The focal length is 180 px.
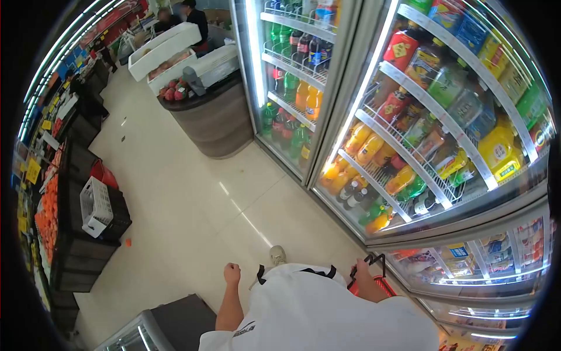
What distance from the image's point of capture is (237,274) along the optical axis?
0.62 metres

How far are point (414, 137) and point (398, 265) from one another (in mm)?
1120

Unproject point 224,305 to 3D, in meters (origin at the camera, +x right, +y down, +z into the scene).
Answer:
(-0.200, 0.402, 0.442)

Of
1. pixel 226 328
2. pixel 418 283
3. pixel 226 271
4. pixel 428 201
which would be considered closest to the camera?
pixel 226 328

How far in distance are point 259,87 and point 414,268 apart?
1839 mm

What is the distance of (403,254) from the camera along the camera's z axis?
1063 millimetres

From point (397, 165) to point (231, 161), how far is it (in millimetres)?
1396

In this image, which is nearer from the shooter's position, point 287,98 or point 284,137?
point 287,98

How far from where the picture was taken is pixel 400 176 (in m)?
0.82

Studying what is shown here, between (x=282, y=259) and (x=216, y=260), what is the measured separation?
60.0 centimetres

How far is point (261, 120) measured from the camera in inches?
55.17

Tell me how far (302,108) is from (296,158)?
1.411 feet

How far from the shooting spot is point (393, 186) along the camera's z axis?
885mm

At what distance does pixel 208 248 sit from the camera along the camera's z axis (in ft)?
4.42

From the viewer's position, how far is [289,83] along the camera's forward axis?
1.03m

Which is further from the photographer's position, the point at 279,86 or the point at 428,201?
the point at 279,86

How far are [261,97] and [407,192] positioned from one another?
3.792ft

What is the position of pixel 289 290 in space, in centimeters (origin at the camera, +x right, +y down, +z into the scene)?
(0.7, 26.5, 36.7)

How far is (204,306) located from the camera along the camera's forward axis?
1143mm

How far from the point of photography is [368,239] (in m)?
1.20

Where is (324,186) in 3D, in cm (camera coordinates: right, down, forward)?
(27.2, 5.3, 128.4)

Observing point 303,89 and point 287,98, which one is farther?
point 287,98

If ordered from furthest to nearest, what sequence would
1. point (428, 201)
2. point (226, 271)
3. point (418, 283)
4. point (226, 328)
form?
point (418, 283) → point (428, 201) → point (226, 271) → point (226, 328)
